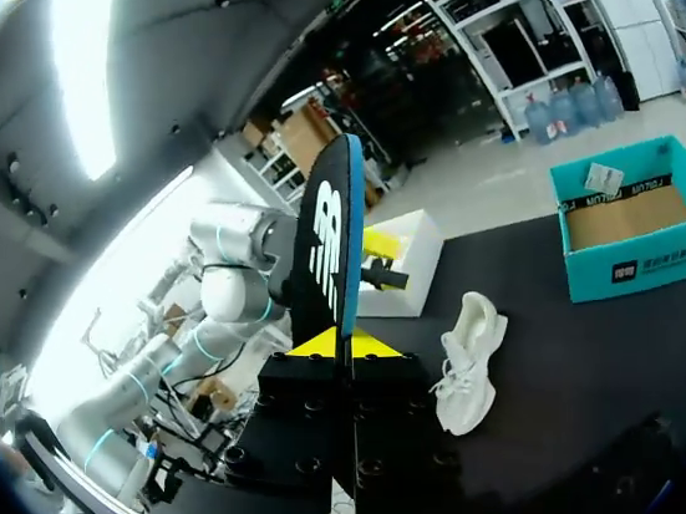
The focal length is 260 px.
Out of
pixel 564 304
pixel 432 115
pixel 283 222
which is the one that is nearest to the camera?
pixel 283 222

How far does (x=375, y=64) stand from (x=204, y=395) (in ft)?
15.40

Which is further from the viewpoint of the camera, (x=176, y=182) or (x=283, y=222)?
(x=176, y=182)

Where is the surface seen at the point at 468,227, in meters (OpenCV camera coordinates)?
(1.048, -0.235, 2.015)

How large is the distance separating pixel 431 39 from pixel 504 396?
3739 millimetres

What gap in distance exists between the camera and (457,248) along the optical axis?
0.77 m

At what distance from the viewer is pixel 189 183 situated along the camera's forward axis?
436.7cm

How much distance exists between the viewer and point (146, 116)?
2.73m

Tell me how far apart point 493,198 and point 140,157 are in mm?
5466

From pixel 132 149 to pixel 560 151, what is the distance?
5.81 metres

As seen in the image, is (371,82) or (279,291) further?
(371,82)

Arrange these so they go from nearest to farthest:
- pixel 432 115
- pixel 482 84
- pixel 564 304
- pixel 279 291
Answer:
pixel 279 291 < pixel 564 304 < pixel 482 84 < pixel 432 115

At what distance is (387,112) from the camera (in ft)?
12.56

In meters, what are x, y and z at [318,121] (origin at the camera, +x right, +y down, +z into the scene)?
(-0.350, -1.861, 3.282)

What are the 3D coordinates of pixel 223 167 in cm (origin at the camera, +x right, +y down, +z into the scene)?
(-246.8, -179.8, 479.8)

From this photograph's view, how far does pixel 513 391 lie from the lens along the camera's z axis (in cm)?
36.9

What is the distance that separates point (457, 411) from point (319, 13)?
13.775ft

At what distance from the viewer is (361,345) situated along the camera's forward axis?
0.337 feet

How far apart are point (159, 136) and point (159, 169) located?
2.175 feet

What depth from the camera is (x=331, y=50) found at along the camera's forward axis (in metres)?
3.28

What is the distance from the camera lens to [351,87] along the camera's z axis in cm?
332.5

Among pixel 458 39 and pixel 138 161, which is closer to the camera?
pixel 458 39

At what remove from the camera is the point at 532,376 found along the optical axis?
36.1 cm
